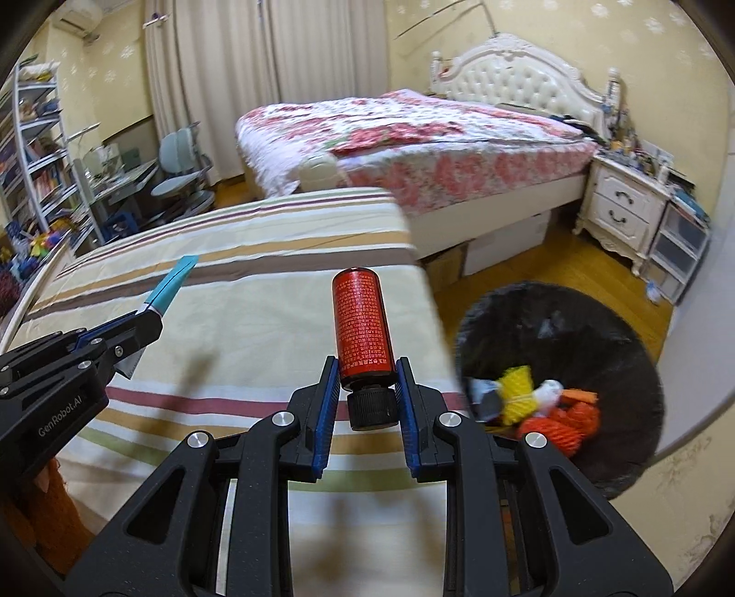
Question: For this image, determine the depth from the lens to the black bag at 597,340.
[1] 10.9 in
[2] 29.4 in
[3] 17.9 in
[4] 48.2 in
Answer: 1

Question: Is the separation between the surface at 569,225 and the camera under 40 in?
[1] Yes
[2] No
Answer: 2

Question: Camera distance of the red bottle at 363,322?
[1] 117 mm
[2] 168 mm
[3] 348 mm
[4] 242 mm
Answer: 1

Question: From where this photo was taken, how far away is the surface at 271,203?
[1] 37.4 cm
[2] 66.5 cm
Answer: 1

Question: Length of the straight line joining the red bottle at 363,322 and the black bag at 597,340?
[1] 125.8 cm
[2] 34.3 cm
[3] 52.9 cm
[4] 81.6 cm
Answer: 2

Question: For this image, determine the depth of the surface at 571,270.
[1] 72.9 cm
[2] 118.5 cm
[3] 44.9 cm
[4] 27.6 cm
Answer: 2

